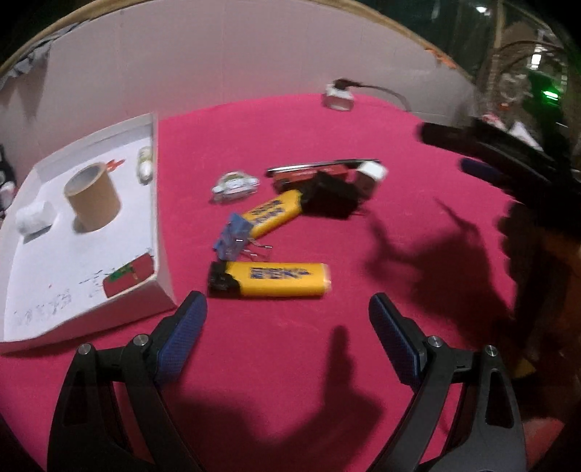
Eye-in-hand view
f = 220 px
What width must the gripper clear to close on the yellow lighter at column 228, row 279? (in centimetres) That'd be about 2.3 centimetres.
